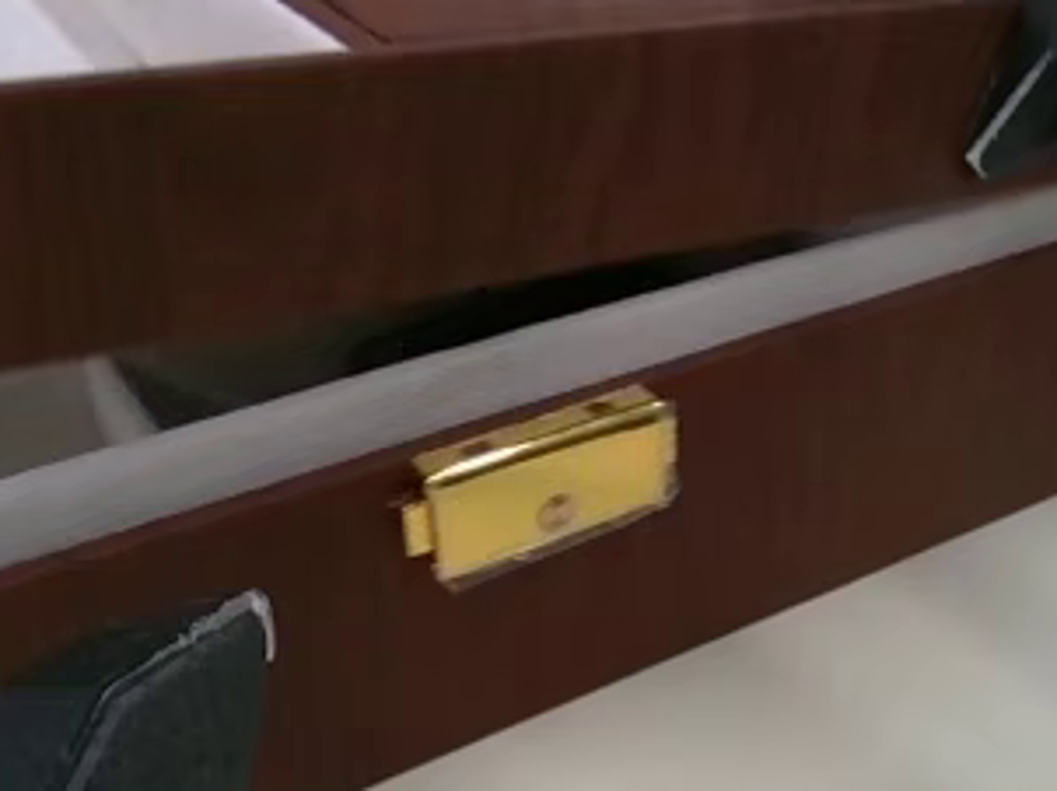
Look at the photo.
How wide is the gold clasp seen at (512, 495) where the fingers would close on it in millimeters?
about 17 millimetres

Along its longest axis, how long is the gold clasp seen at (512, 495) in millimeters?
about 36 millimetres

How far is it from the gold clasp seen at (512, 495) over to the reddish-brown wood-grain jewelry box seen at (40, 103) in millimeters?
about 67 millimetres

